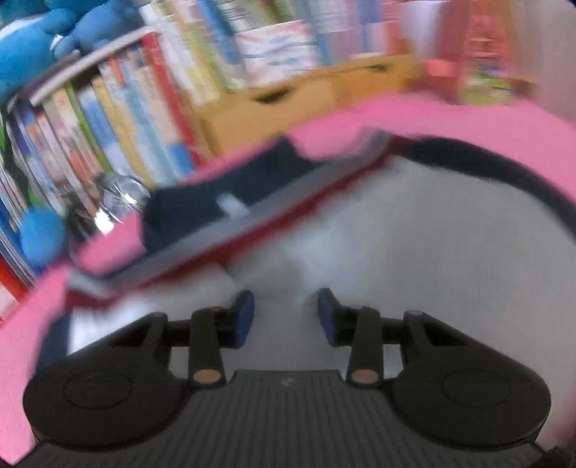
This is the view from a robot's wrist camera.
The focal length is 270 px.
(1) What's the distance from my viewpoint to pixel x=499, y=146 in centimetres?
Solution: 25.4 centimeters
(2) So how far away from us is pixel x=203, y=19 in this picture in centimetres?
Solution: 30.9 centimeters
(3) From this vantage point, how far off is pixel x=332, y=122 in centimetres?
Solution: 38.7 centimeters
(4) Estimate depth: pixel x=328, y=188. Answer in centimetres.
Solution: 21.2 centimeters
